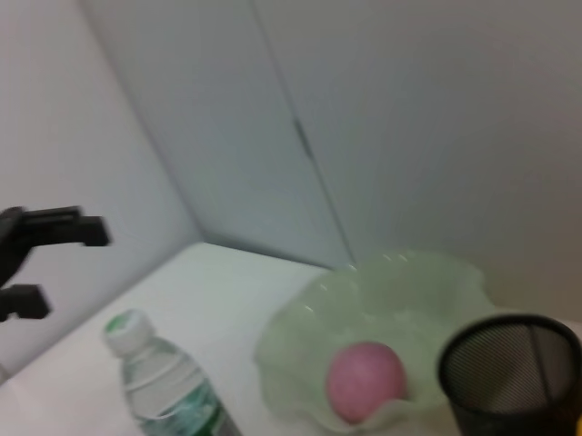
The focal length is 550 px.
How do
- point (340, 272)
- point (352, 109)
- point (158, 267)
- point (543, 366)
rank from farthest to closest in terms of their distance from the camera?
point (158, 267) > point (340, 272) > point (352, 109) > point (543, 366)

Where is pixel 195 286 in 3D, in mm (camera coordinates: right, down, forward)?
(-146, 97, 794)

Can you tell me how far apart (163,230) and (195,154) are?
0.604ft

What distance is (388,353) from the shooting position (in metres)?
0.443

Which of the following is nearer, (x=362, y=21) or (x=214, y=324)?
(x=362, y=21)

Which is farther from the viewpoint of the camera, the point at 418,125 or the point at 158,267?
the point at 158,267

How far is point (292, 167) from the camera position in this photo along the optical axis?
24.66 inches

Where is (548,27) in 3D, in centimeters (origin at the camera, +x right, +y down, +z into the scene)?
(15.1, -11.5, 33.3)

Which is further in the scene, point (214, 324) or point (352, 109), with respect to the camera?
point (214, 324)

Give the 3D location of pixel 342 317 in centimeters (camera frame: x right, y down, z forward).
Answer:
(4.6, 9.9, 55.5)

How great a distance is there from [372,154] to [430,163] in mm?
65

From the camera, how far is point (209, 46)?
24.01 inches

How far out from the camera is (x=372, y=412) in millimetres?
421

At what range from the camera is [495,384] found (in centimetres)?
36.5

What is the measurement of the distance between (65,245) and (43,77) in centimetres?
24.3

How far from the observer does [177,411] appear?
1.302 ft

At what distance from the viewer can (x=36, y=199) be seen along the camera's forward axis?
79.5cm

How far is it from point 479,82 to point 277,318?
0.284 m

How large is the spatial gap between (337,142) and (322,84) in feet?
0.199

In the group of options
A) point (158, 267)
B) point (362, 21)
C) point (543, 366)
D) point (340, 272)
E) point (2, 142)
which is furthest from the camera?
point (158, 267)

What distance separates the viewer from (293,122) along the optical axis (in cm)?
57.5

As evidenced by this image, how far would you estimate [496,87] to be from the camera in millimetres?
381

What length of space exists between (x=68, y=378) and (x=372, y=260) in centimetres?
42.8
